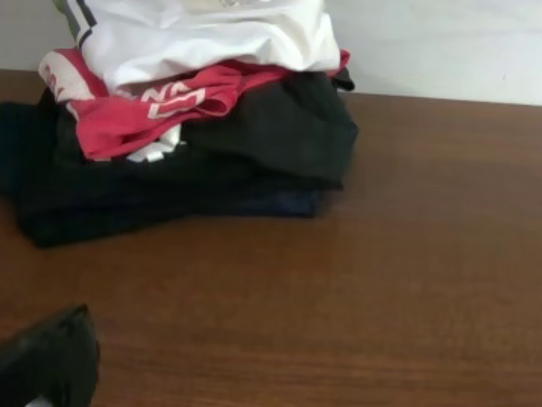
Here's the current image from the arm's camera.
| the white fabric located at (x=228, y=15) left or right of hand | Left |
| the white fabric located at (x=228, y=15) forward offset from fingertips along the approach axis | 13.0 inches |
